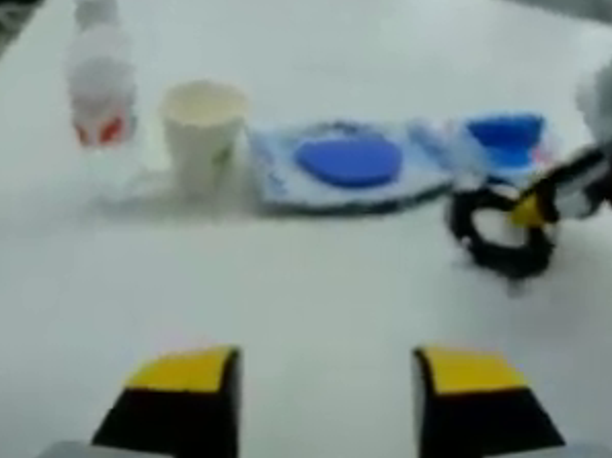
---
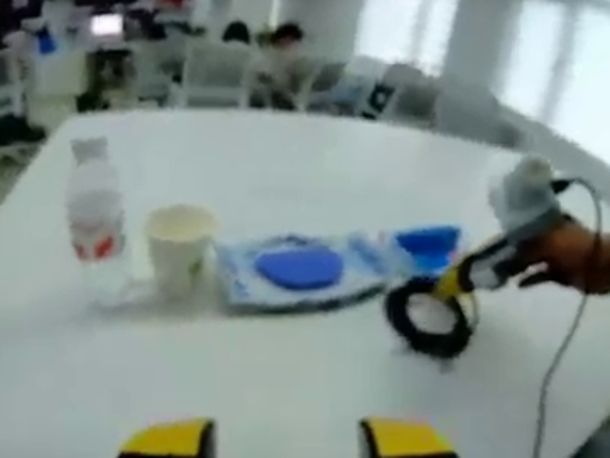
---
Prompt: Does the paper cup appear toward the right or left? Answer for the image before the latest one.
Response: left

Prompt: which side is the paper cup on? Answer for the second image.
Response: left

